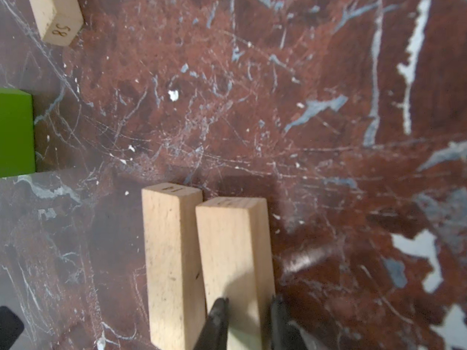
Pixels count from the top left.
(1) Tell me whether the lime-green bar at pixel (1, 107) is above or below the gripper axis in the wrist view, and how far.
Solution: The up/down move of the end effector in its own frame that lines it up with the lime-green bar at pixel (1, 107) is 0.041 m up.
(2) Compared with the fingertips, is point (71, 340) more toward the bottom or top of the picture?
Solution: Point (71, 340) is nearer the bottom of the picture than the fingertips.
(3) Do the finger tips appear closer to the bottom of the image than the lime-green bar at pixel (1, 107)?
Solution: Yep.
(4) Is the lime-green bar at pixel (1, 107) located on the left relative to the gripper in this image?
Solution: yep
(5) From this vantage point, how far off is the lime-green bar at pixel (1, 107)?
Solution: The distance between the lens and the lime-green bar at pixel (1, 107) is 0.182 m.
